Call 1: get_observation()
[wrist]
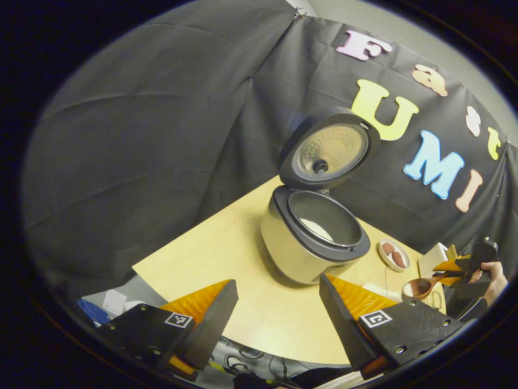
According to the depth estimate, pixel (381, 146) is 703 millimetres from the camera.
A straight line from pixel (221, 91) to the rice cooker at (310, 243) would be 861 millimetres long.
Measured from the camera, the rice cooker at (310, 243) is 319 millimetres away.
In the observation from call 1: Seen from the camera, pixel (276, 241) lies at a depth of 393 millimetres.
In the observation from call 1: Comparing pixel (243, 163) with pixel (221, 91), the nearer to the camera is pixel (221, 91).
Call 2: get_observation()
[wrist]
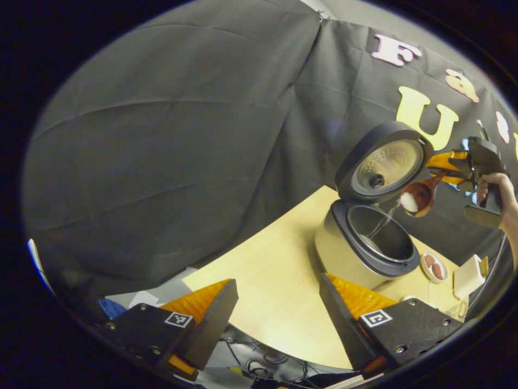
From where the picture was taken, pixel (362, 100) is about 645 millimetres away.
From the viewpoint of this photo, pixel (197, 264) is 1045 millimetres away.
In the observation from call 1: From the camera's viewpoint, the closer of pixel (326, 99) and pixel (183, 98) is pixel (183, 98).
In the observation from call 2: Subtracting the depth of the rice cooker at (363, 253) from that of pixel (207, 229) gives 675 millimetres.
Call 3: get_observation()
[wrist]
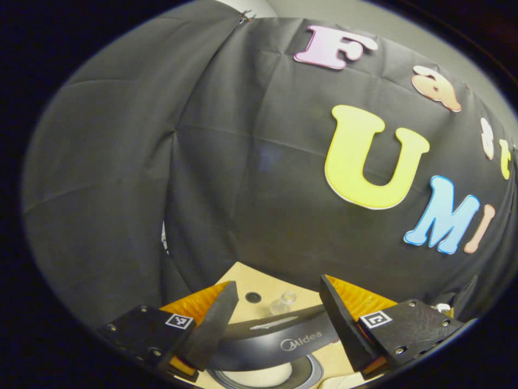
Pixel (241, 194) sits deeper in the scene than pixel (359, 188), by 145 millimetres.
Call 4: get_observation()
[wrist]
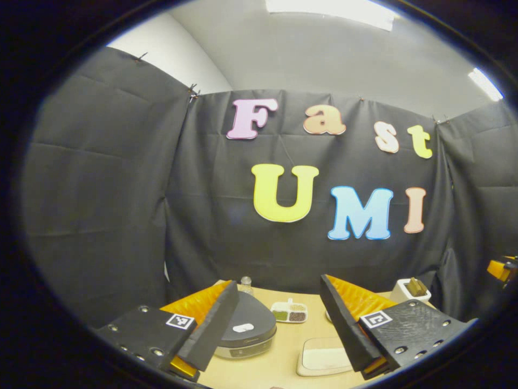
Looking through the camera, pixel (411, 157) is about 767 millimetres away.
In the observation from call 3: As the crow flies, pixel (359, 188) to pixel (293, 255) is 388 millimetres.
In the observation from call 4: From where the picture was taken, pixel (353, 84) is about 1751 millimetres away.
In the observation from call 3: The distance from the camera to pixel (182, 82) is 498 millimetres.
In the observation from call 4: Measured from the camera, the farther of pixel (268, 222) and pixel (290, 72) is pixel (290, 72).
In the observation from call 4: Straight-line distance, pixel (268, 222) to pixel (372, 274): 764 millimetres.
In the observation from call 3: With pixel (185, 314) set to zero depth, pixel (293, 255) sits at 562 millimetres.
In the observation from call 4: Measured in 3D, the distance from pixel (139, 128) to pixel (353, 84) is 2692 millimetres.
